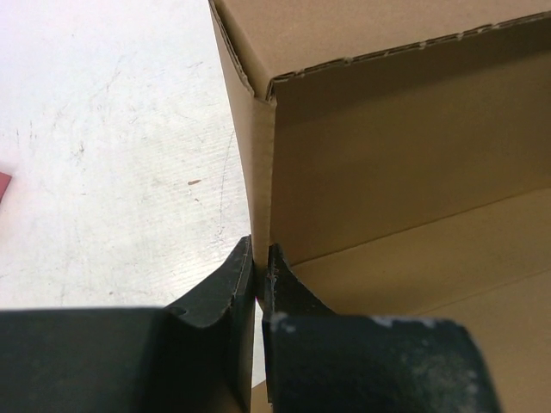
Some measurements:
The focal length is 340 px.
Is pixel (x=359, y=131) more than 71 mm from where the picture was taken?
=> yes
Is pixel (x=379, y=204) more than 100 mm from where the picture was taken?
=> yes
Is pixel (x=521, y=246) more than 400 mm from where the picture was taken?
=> no
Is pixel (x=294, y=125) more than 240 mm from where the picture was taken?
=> no
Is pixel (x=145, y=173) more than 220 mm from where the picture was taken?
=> yes
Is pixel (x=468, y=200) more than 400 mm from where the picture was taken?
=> no
